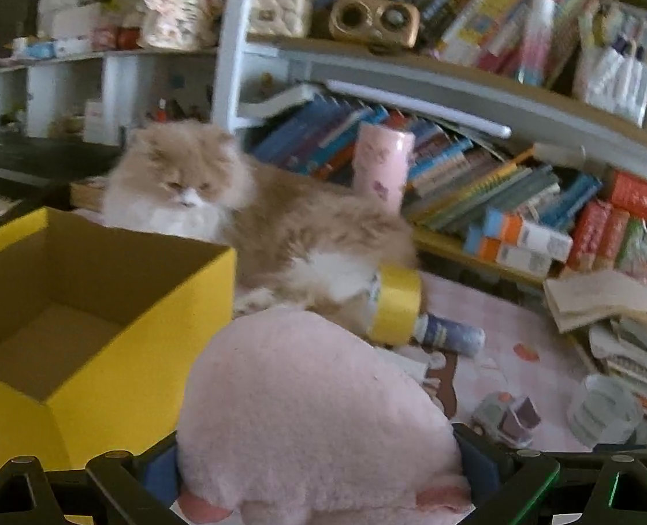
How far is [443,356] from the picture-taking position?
473mm

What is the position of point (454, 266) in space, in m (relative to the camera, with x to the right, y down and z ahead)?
(0.228, 0.003, 0.726)

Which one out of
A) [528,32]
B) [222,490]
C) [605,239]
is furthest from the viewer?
[605,239]

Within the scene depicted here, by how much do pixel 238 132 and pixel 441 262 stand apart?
1.493ft

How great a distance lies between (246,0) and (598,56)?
0.579 metres

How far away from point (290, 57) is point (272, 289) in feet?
1.846

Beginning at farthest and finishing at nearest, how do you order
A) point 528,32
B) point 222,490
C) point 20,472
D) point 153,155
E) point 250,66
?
point 250,66 > point 528,32 > point 153,155 > point 222,490 > point 20,472

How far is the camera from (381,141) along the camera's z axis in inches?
26.24

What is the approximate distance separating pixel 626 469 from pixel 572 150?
2.504ft

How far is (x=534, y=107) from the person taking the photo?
0.655 meters

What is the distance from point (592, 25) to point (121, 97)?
3.444 feet

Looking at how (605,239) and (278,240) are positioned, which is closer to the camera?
(278,240)

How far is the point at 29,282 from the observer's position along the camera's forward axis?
392 mm

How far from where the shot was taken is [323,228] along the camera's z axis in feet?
1.744

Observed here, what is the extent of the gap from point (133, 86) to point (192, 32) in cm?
36.1

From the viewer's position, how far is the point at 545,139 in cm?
72.0

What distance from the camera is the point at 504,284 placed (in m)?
0.732

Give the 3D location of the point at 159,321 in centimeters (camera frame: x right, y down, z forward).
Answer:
(-10.6, 3.6, 26.3)

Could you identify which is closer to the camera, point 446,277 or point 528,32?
point 528,32

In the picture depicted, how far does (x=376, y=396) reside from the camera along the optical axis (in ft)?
0.347

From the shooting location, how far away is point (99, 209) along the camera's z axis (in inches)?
28.32

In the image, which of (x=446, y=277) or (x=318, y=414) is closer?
(x=318, y=414)

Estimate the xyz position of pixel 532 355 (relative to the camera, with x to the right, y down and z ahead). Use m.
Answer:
(0.275, 0.114, 0.507)
